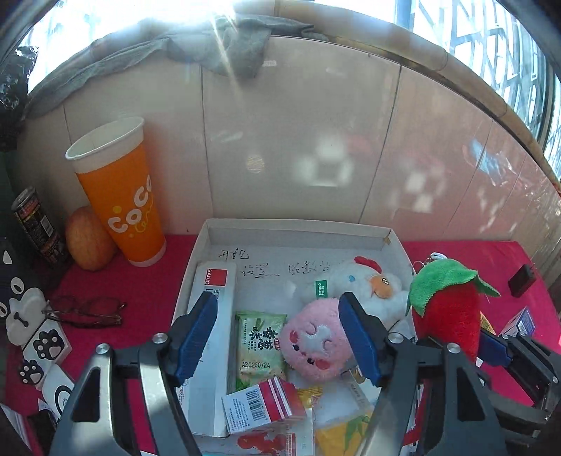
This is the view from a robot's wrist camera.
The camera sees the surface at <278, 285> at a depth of ten inches.
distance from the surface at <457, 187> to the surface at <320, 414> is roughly fourteen inches
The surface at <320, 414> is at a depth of six inches.
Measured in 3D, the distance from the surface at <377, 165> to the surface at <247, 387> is eleven inches.
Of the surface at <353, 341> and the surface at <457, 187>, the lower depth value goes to the surface at <353, 341>.
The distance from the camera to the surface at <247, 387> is six inches.
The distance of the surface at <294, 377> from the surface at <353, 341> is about five inches.
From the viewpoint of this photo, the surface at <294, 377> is seven inches away.
